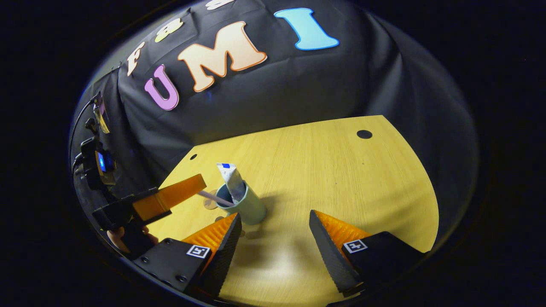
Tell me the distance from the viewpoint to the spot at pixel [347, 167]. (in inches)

The spot at pixel [347, 167] sits about 11.8 in away.

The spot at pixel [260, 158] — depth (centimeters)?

I'd estimate 46.2 cm.

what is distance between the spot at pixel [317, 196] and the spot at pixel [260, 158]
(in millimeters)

approx 251 mm

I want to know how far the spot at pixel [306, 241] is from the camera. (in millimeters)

200 mm from the camera.

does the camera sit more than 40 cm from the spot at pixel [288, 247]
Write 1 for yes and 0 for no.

0

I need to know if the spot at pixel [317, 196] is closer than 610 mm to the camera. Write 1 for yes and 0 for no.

1

